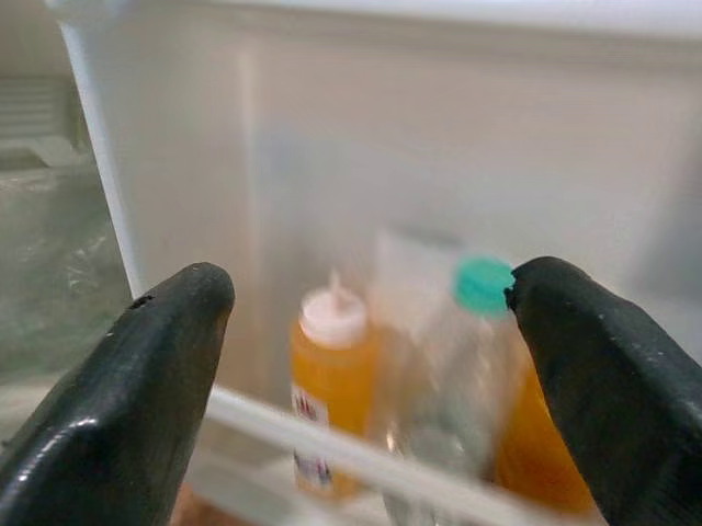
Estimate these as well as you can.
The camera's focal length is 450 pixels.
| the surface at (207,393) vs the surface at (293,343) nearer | The surface at (207,393) |
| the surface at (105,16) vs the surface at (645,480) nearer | The surface at (645,480) |
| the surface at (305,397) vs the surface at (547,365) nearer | The surface at (547,365) |
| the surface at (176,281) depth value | 8.6cm |
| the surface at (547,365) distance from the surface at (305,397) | 18.4cm |
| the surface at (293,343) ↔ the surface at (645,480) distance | 19.9cm |
